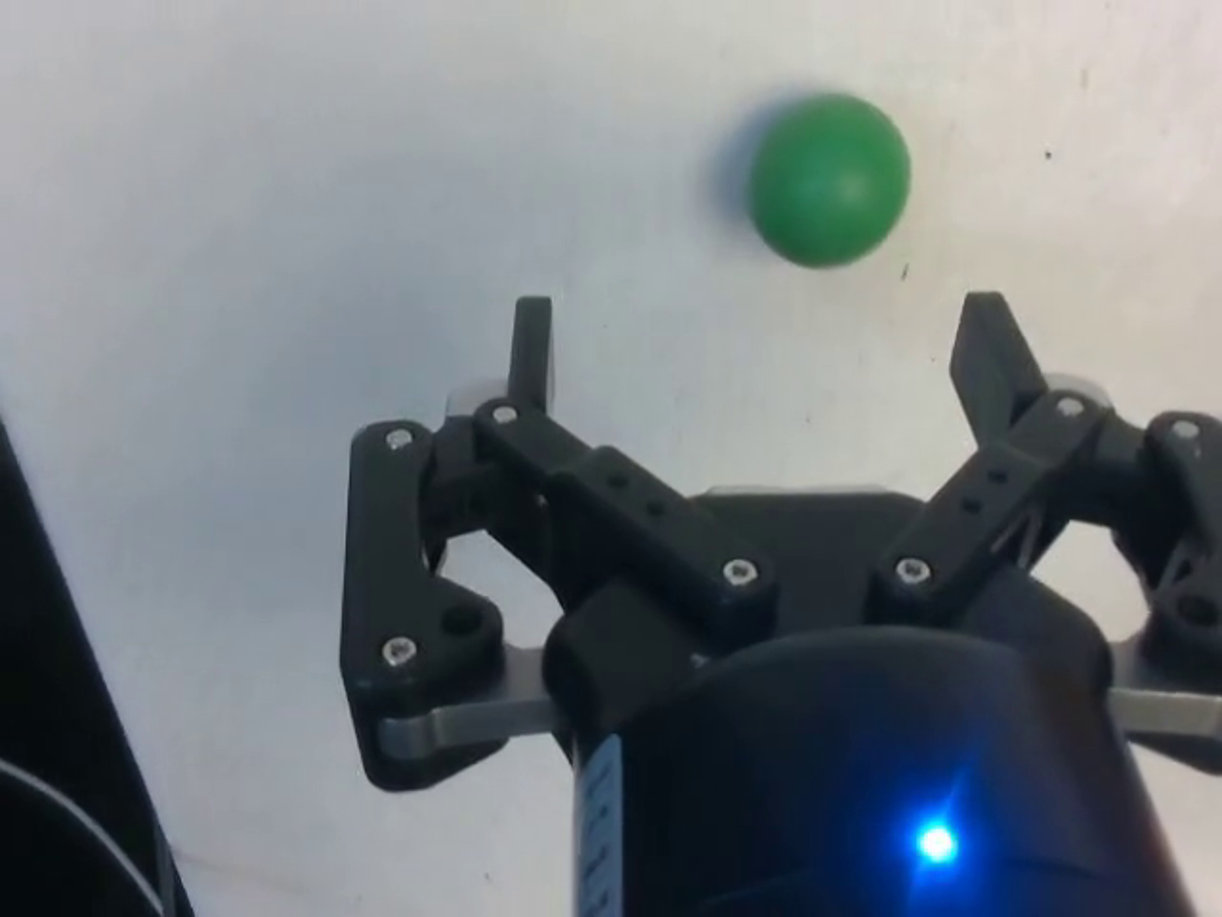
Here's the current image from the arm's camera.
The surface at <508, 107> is 0 millimetres above the work surface.
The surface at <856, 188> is 39 millimetres above the work surface.
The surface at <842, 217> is 40 millimetres above the work surface.
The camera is 315 millimetres above the work surface.
